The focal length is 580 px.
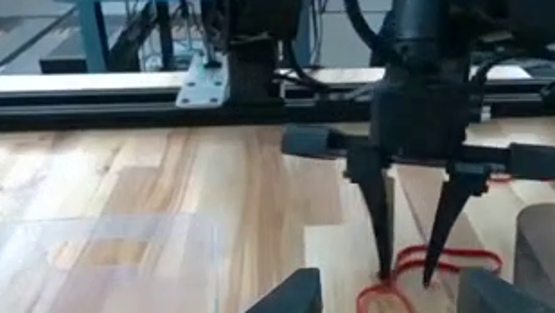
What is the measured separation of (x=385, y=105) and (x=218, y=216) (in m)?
0.197

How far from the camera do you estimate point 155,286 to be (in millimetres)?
400

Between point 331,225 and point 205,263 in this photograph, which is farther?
point 331,225

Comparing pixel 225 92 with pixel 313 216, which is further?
pixel 225 92

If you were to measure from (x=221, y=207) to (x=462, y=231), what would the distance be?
19.6cm

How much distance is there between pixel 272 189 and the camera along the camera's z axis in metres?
0.510

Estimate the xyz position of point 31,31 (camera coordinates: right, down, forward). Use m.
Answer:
(-1.775, -0.902, 4.530)

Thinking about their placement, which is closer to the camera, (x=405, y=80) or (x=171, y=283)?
(x=405, y=80)

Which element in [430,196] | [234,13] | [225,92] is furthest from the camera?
[225,92]

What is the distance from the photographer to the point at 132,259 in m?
0.430

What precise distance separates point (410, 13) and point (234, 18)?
0.274 meters

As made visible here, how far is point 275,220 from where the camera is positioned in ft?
1.533

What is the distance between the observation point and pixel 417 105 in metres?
0.324

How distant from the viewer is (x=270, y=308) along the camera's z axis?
0.084 meters

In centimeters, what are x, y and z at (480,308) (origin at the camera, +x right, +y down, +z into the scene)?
(3.2, 2.4, 8.7)

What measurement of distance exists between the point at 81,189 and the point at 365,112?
0.972 feet

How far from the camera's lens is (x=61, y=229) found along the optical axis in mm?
470

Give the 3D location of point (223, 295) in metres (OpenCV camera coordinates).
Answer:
(-0.035, 0.093, 0.387)

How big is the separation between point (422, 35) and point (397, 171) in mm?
199

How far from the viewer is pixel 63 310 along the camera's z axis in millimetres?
384

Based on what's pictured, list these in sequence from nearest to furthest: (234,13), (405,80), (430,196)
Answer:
(405,80)
(430,196)
(234,13)

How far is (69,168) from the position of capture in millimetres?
567

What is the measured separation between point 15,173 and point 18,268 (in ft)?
0.521
